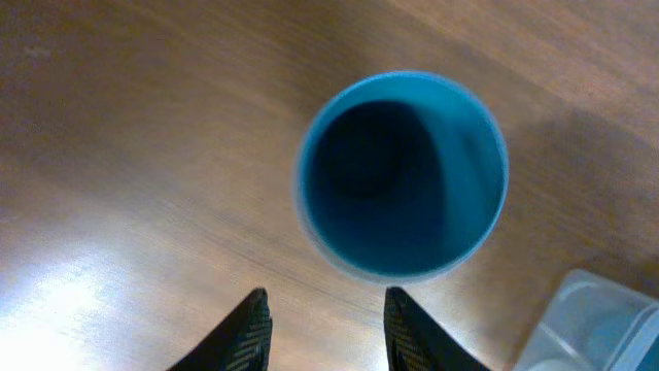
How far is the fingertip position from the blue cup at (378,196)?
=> About 21.1 centimetres from the blue cup at (378,196).
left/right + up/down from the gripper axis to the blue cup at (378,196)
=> Move the gripper 4.3 centimetres right and 6.8 centimetres down.
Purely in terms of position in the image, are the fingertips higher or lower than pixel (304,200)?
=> In the image, the fingertips appear lower than pixel (304,200).
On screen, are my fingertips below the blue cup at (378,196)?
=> Yes.
